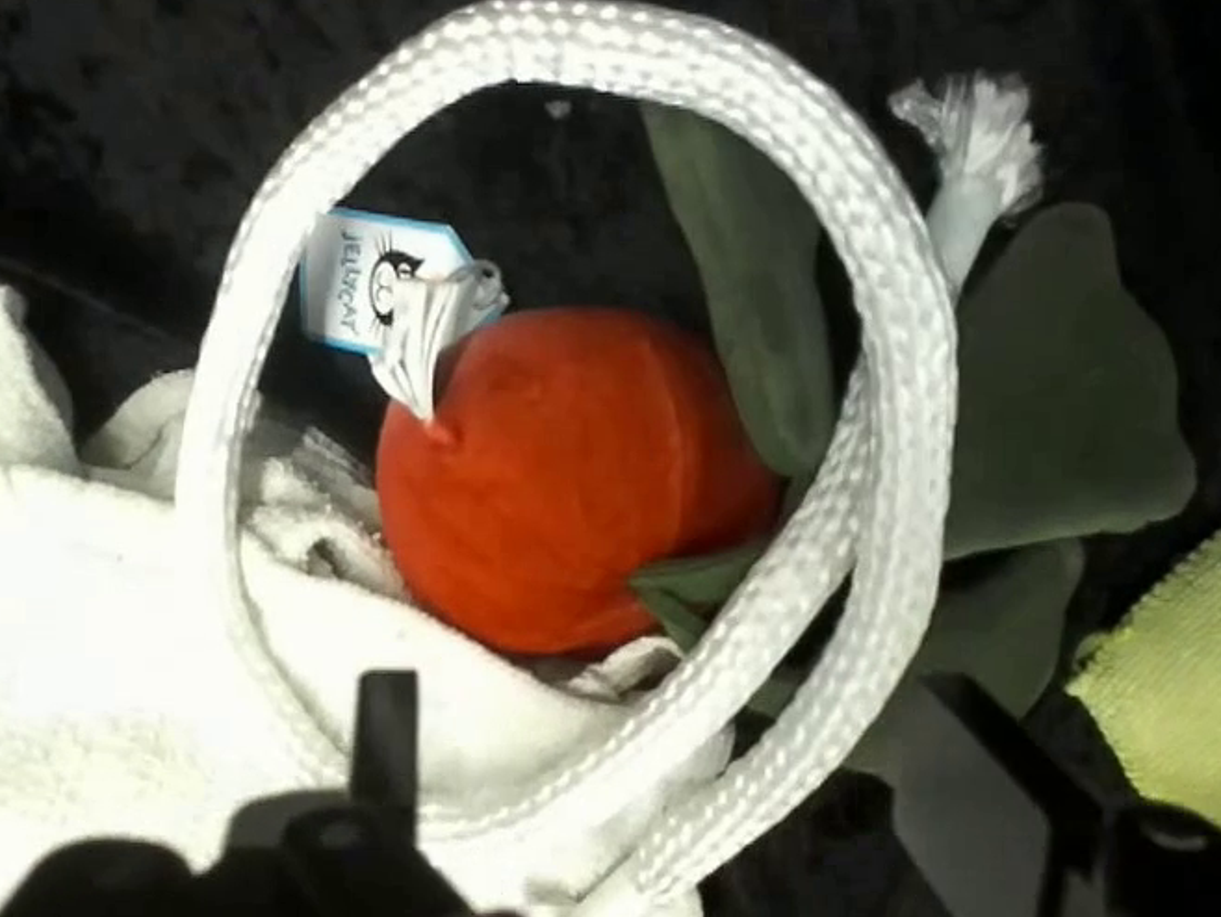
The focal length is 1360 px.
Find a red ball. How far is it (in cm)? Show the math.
Location: (552, 479)
Edge pixels: (400, 568), (729, 393)
Span in pixels = √((729 − 400)² + (568 − 393)²) = 373 px
Real span ≈ 7.2 cm
Distance = focal length × real span / span in pixels = 1360 × 7.2 / 373 = 26.3 cm
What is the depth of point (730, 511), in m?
0.26
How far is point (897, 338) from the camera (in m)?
0.21
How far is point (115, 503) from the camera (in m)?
0.30
